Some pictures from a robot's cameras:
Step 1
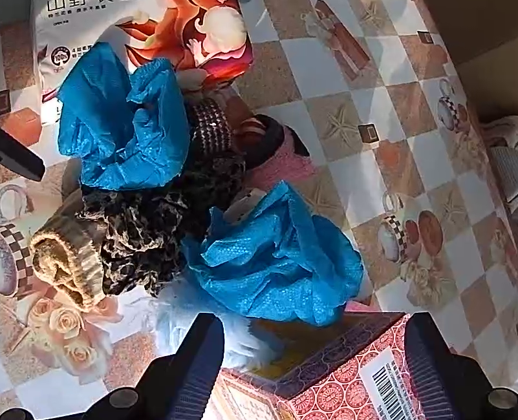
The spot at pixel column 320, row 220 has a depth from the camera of 18.4 cm.
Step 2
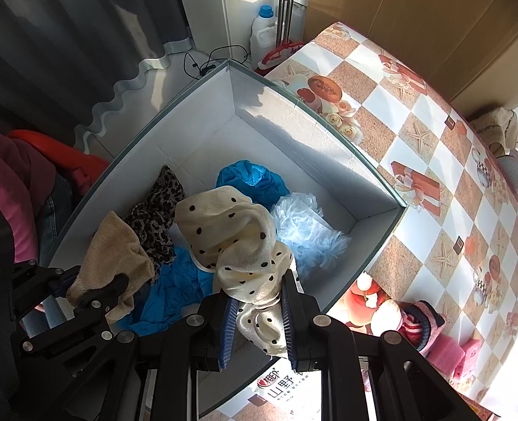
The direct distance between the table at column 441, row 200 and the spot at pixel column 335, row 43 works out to 29.9 cm.
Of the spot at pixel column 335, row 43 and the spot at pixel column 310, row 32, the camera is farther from the spot at pixel column 310, row 32.
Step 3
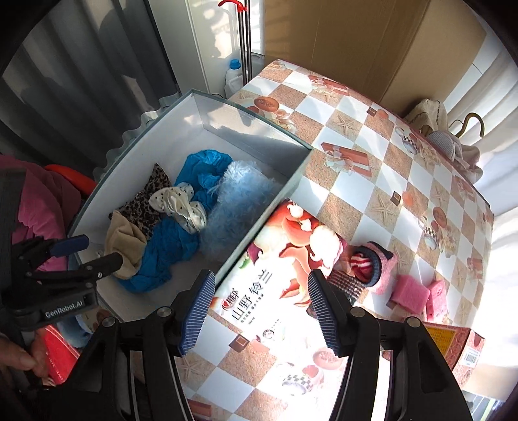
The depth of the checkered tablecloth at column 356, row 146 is 32.5 cm.
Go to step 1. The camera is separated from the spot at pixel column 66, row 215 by 22.9 cm.
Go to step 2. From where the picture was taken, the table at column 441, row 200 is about 25.9 cm away.
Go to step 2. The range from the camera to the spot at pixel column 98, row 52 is 59.8 cm.
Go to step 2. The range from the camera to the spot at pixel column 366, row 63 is 29.3 cm.
